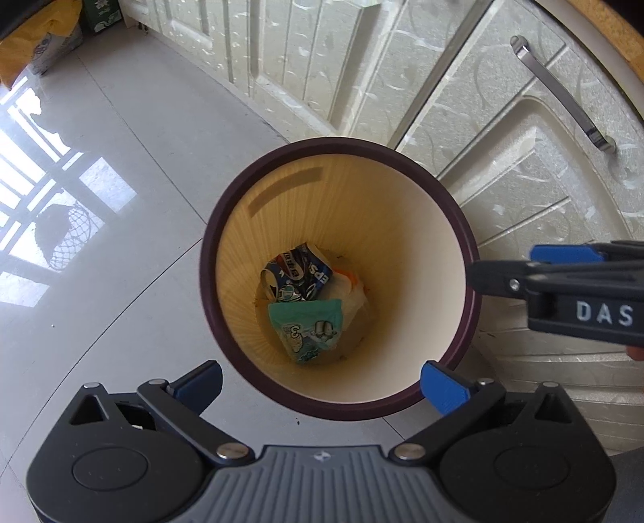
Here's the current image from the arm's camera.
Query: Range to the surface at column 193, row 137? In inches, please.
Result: approximately 19.9 in
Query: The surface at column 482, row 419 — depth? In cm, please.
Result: approximately 7.3 cm
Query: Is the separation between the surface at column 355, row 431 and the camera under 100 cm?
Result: yes
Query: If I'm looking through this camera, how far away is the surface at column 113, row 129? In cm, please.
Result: approximately 48.3 cm
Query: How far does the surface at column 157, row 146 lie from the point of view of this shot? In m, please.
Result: approximately 0.492 m
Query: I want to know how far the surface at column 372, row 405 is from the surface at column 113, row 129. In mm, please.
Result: approximately 738 mm
